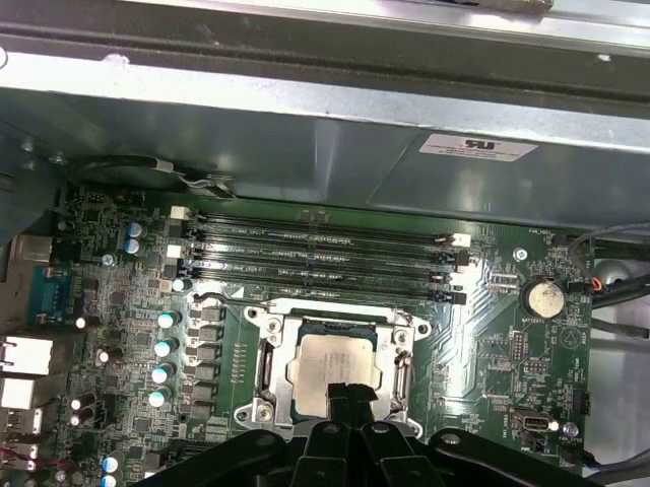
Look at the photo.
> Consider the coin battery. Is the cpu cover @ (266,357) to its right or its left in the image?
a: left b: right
a
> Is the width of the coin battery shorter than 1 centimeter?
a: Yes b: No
b
